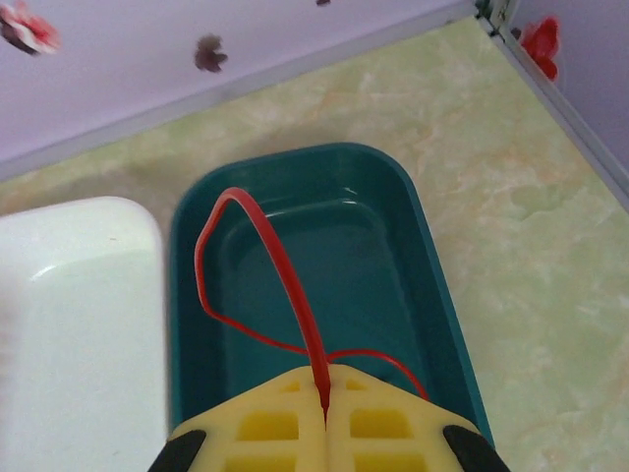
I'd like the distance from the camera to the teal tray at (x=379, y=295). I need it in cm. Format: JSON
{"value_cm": 28.5}
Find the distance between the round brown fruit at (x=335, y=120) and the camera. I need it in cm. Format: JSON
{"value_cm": null}
